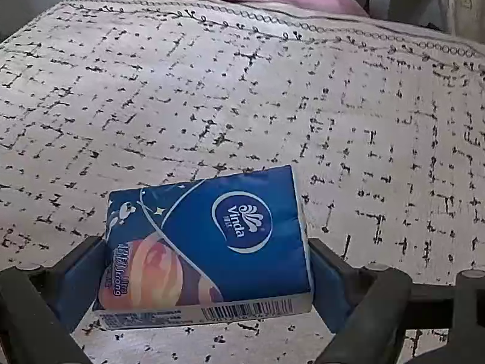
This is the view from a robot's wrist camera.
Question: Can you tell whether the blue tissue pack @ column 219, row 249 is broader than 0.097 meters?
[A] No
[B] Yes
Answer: A

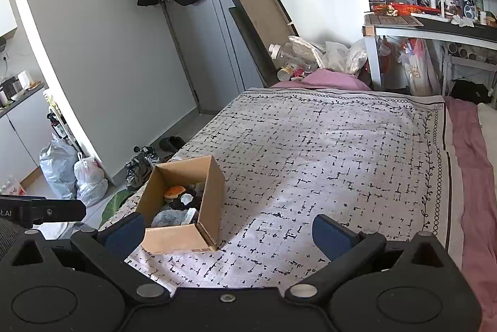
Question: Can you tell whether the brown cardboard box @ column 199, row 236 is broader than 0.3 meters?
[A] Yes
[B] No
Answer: B

